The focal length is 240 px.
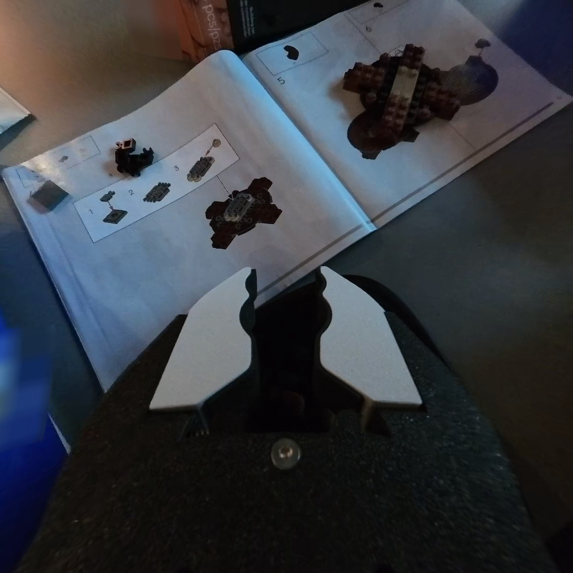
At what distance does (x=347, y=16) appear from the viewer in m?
0.21

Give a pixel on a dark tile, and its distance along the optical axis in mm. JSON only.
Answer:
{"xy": [46, 197], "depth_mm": 163}

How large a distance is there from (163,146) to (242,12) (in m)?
0.11

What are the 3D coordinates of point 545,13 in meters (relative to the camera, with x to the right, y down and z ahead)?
(0.229, -0.241, 0.213)

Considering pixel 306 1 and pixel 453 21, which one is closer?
pixel 306 1

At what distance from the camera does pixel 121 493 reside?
45 mm

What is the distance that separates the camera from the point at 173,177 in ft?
0.56

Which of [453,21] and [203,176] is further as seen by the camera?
[453,21]

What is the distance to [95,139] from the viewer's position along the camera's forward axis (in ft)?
0.57

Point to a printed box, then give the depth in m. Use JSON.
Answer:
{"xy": [217, 24], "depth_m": 0.171}

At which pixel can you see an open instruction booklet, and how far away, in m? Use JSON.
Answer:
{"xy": [155, 279], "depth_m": 0.154}

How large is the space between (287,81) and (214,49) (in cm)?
5.9

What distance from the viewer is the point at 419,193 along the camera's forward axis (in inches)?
6.72

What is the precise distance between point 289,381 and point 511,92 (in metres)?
0.28

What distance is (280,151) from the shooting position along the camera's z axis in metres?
0.17

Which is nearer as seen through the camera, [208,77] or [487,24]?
[208,77]

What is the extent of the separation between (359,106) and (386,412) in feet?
0.70

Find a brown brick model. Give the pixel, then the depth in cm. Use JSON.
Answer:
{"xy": [400, 93], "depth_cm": 17.5}

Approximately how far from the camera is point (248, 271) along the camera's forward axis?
12.0 cm

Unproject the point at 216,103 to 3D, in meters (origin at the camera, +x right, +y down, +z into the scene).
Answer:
(-0.052, -0.135, 0.178)

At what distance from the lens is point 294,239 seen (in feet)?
0.53
